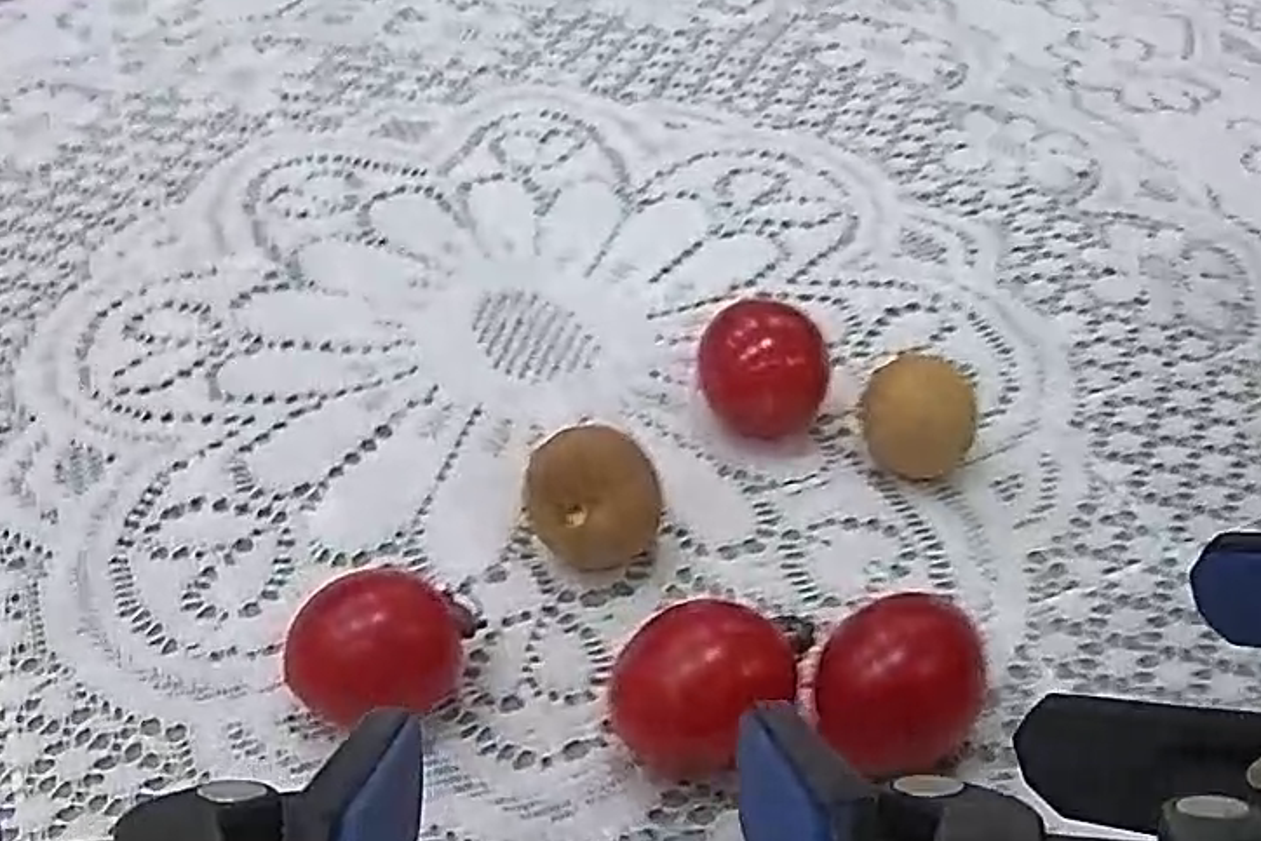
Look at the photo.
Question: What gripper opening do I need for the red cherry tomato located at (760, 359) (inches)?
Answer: 1.1

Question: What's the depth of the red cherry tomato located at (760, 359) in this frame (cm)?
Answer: 27.2

